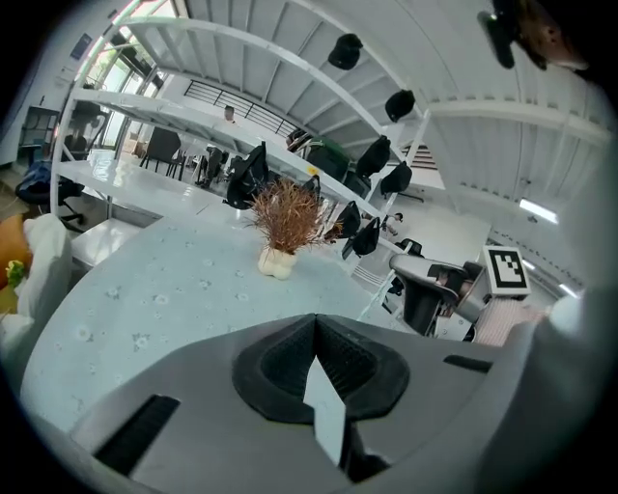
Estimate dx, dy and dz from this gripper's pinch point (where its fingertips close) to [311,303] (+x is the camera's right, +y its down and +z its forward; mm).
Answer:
(-8, 93, 239)

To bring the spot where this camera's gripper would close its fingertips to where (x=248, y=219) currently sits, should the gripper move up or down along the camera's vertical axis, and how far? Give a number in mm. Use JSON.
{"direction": "up", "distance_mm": 199}

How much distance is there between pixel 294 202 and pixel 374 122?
0.760m

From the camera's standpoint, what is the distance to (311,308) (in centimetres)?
33.0

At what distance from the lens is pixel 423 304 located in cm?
17.5

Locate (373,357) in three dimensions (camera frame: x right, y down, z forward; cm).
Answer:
(3.0, 5.4, 5.7)

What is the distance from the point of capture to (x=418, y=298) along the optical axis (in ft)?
0.598

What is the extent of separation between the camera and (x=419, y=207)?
377.2 cm

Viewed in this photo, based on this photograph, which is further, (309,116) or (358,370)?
(309,116)

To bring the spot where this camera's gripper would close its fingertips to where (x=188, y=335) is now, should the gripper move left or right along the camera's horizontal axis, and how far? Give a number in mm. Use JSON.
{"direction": "left", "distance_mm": 173}

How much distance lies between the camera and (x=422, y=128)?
74.8 centimetres

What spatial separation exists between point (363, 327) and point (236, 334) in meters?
0.081

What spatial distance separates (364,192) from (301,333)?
1.135 metres

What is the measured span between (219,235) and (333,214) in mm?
1163

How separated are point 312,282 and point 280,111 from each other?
1.231 metres

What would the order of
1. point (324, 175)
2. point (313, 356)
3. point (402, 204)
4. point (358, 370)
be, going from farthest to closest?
point (402, 204), point (324, 175), point (313, 356), point (358, 370)

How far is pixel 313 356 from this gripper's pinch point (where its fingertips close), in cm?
3.7

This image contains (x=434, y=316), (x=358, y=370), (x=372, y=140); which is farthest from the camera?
(x=372, y=140)

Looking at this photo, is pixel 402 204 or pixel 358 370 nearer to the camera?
pixel 358 370

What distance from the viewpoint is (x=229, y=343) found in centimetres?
6.4

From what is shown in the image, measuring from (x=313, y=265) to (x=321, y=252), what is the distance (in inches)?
11.83

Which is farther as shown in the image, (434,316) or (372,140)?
(372,140)

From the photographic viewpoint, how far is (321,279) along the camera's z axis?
0.504 m

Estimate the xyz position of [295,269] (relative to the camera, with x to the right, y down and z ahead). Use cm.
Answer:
(-5.2, 8.3, 48.6)

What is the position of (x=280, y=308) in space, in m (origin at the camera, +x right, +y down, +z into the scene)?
(-0.064, 0.131, 0.285)

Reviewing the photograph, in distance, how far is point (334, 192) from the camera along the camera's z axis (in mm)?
752

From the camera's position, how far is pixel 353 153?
1.119 meters
